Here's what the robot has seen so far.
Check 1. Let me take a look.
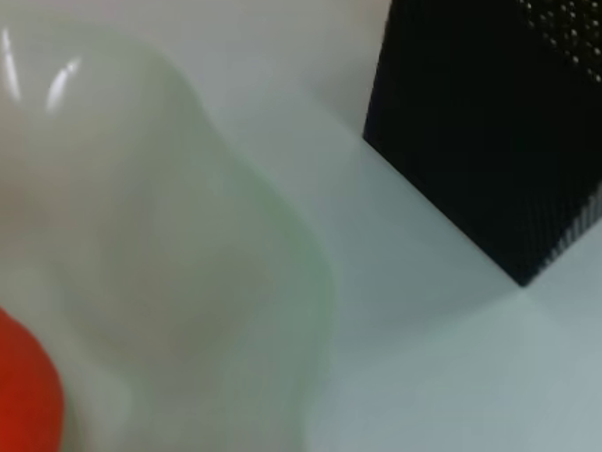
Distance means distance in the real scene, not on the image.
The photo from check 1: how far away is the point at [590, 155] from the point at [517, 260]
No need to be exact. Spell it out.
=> two inches
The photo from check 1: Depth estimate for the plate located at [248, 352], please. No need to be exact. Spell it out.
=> nine inches
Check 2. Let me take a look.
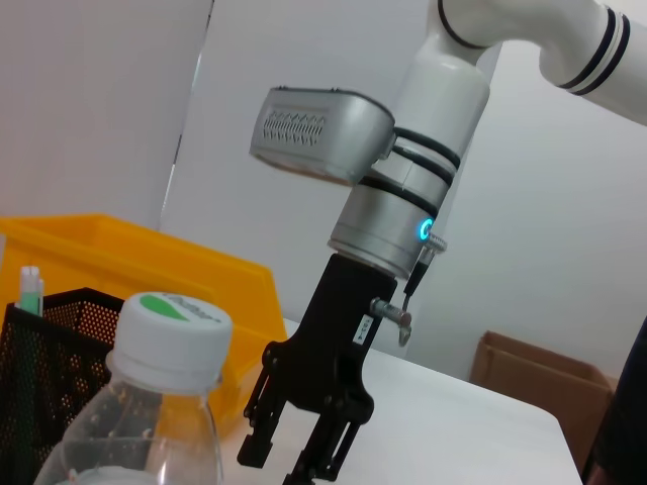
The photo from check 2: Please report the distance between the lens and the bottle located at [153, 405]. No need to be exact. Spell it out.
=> seven inches
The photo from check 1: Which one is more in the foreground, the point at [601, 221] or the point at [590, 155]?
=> the point at [590, 155]
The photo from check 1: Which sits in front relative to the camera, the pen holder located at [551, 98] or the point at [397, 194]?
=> the pen holder located at [551, 98]
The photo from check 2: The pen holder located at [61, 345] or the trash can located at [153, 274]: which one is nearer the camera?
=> the pen holder
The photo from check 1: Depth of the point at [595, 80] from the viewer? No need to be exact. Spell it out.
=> seven inches
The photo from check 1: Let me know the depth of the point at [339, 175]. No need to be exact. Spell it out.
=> ten inches
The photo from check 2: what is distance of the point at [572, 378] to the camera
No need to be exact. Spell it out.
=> ninety inches
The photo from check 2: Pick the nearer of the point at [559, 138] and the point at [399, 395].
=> the point at [399, 395]
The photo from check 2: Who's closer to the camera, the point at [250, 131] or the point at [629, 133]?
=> the point at [250, 131]
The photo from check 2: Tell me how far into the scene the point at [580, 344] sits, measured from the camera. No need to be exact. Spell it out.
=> one hundred one inches
